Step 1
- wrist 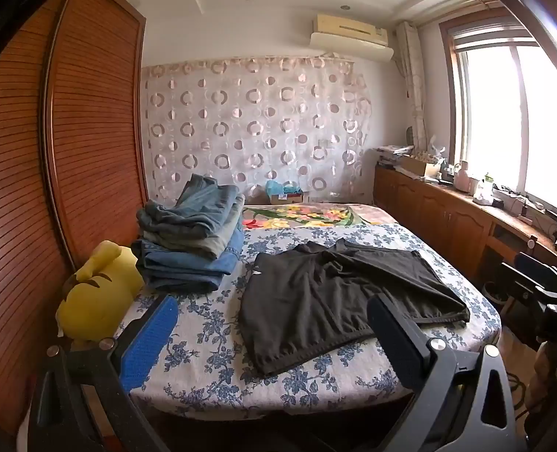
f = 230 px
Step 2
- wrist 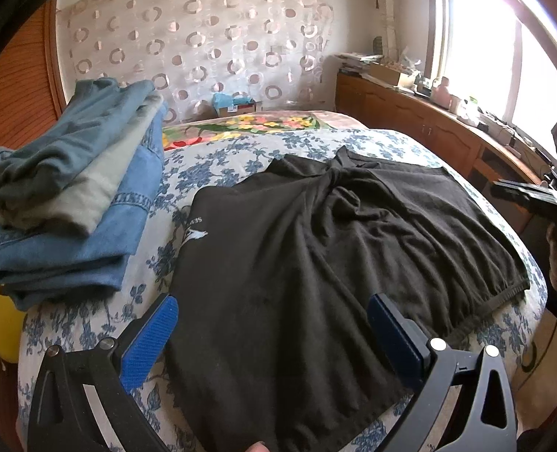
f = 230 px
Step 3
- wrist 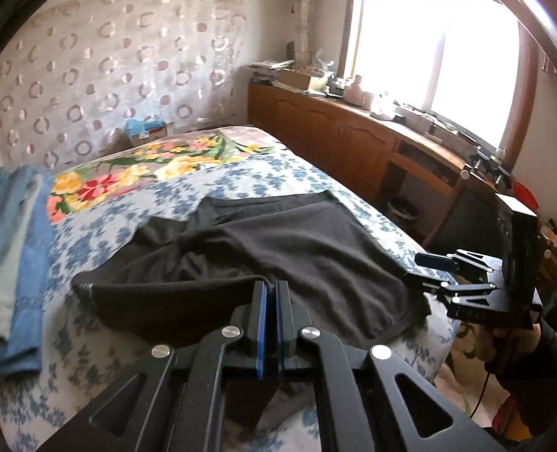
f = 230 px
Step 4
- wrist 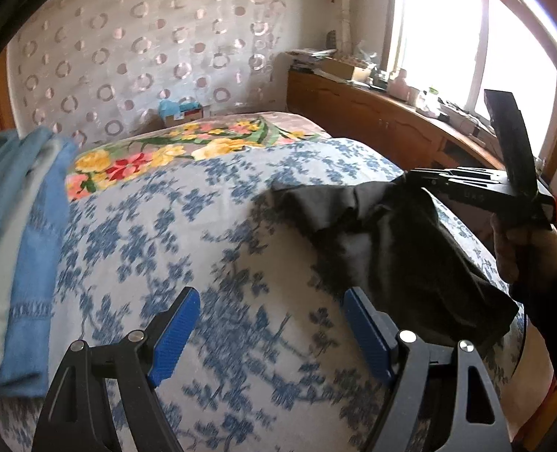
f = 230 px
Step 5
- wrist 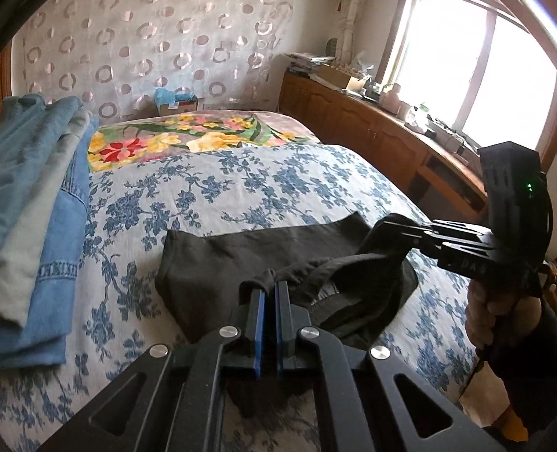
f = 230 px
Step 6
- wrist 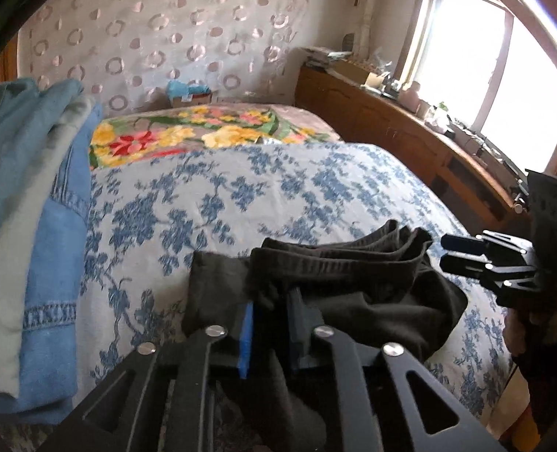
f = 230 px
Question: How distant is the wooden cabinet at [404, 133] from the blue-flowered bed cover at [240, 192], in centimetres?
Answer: Straight-line distance, the blue-flowered bed cover at [240, 192] to the wooden cabinet at [404, 133]: 135.7 cm.

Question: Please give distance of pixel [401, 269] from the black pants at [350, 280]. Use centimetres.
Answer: Between pixel [401, 269] and the black pants at [350, 280], the distance is 4.5 cm.

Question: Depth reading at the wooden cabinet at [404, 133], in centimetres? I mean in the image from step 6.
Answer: Seen from the camera, the wooden cabinet at [404, 133] lies at a depth of 116.7 cm.

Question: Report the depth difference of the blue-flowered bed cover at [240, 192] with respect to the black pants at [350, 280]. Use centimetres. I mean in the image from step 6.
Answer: Depth-wise, the blue-flowered bed cover at [240, 192] exceeds the black pants at [350, 280] by 9.9 cm.

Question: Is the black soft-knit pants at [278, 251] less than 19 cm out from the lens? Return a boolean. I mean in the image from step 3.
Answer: false

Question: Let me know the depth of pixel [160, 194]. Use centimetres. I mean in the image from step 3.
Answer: Judging by eye, pixel [160, 194] is 33.9 cm from the camera.

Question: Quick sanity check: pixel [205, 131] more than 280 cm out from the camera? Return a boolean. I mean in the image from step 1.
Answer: false

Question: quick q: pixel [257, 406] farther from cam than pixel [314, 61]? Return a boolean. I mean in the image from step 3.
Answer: false

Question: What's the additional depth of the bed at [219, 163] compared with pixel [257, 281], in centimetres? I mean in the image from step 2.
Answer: Along the optical axis, the bed at [219, 163] is offset behind pixel [257, 281] by 13.5 cm.

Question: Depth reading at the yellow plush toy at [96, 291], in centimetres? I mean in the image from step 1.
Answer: The yellow plush toy at [96, 291] appears at a camera distance of 41.6 cm.

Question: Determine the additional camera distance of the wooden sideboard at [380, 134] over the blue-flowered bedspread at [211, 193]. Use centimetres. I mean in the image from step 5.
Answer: Taking the blue-flowered bedspread at [211, 193] as the reference, the wooden sideboard at [380, 134] is farther away by 101.5 cm.

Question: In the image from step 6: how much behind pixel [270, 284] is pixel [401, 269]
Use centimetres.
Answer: The depth offset of pixel [401, 269] relative to pixel [270, 284] is 2.3 cm.

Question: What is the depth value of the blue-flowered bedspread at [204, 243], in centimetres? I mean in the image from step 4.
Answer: The blue-flowered bedspread at [204, 243] has a depth from the camera of 20.4 cm.

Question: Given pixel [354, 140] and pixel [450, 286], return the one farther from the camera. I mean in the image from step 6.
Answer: Of pixel [354, 140] and pixel [450, 286], the camera is farther from pixel [354, 140].

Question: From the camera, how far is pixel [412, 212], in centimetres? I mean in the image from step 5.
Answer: The camera depth at pixel [412, 212] is 35.5 cm.

